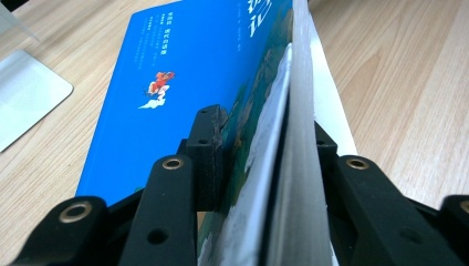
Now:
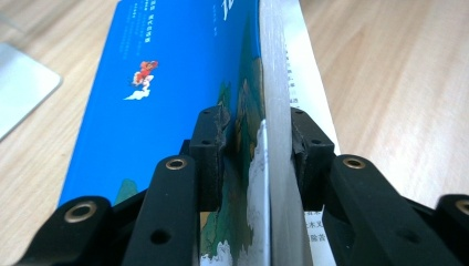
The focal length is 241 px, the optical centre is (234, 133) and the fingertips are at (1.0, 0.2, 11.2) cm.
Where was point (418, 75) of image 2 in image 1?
[438, 102]
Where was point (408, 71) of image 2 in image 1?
[427, 97]
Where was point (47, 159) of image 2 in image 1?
[52, 168]
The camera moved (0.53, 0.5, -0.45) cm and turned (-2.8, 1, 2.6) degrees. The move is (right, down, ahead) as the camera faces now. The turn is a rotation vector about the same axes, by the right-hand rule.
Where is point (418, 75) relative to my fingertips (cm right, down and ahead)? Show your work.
Match in image 1: (438, 102)
Lens distortion: small
Without the rotation = (438, 102) rotated by (2.8, -1, -2.6) degrees = (431, 81)
Disparity in x = 431 - 418 = 13 px
Pixels from centre = 431 - 234 = 197 px
Depth = (focal length * move right - pixels from centre * move ahead) / disparity = (241 * 0.53 - 197 * (-0.45)) / 13 = (127.73 - (-88.65)) / 13 = 216.38 / 13 = 16.6 cm
Right of the camera ~ 12.8 cm
Down from the camera ~ -4.0 cm
From the fingertips = (right, down, depth) - fingertips = (12.8, -4.0, 16.6) - (1.0, 0.2, 11.2) = (11.8, -4.2, 5.4) cm
Is that point where the fingertips would close? no
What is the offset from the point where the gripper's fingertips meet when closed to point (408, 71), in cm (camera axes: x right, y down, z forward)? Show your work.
Match in image 1: (427, 97)
Lens distortion: small
Without the rotation = (427, 97) rotated by (2.8, -1, -2.6) degrees = (420, 77)
Disparity in x = 420 - 408 = 12 px
Pixels from centre = 420 - 234 = 186 px
Depth = (focal length * move right - pixels from centre * move ahead) / disparity = (241 * 0.53 - 186 * (-0.45)) / 12 = (127.73 - (-83.7)) / 12 = 211.43 / 12 = 17.6 cm
Right of the camera = (x - centre x) * depth / focal length = (408 - 234) * 17.6 / 241 = 12.7 cm
Down from the camera = (y - centre y) * depth / focal length = (71 - 133) * 17.6 / 241 = -4.5 cm
From the fingertips = (right, down, depth) - fingertips = (12.7, -4.5, 17.6) - (1.0, 0.2, 11.2) = (11.7, -4.7, 6.4) cm
Is that point where the fingertips would close? no
